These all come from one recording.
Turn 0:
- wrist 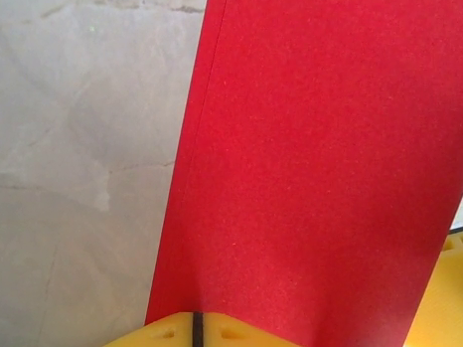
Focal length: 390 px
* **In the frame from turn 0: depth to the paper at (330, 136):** 9.3 centimetres
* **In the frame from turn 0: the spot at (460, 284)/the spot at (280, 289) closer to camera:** The spot at (280, 289)
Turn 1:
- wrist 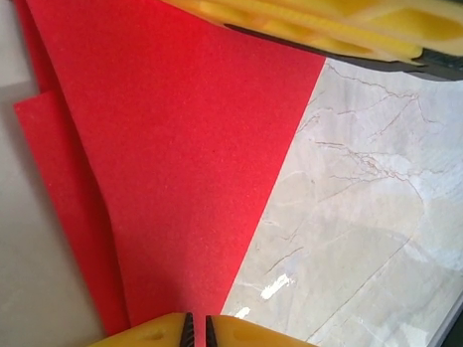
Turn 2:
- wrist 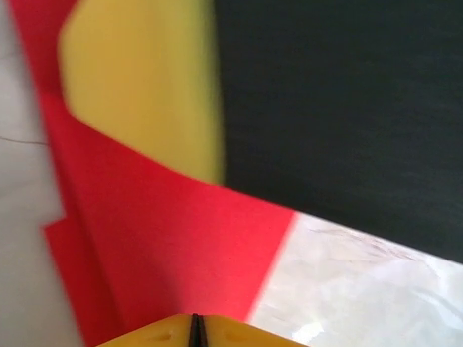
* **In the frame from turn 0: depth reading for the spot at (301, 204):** 9.4 centimetres
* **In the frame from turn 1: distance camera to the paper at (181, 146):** 8.5 centimetres
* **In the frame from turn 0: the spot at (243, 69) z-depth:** 7.8 centimetres
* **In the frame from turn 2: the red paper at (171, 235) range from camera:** 9.8 centimetres
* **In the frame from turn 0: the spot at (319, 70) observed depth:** 8.6 centimetres
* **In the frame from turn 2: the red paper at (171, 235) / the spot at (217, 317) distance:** 2.4 centimetres
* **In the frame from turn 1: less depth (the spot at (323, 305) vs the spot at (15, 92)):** The spot at (15, 92)
